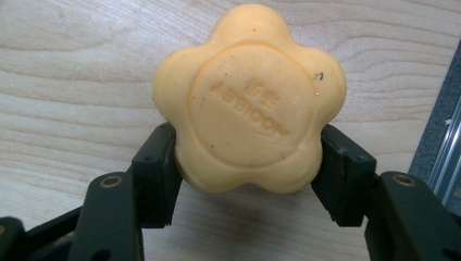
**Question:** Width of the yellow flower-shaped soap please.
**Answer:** 53 mm.

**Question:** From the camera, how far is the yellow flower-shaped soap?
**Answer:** 61 mm.

